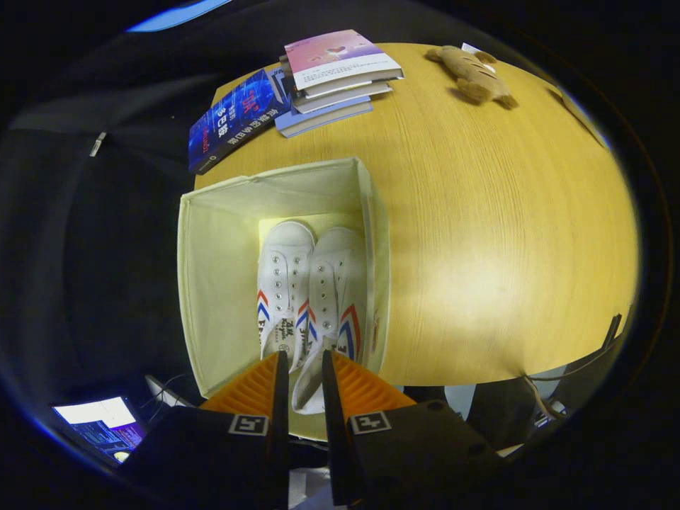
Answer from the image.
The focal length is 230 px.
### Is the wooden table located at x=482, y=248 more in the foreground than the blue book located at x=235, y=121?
Yes

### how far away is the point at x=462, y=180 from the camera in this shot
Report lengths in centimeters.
About 27.9 cm

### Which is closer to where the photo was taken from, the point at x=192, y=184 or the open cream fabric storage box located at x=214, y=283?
The open cream fabric storage box located at x=214, y=283

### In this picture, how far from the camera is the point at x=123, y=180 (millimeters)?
About 513 mm

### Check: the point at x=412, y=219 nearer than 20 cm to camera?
No

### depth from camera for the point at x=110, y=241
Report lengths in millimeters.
About 488 mm

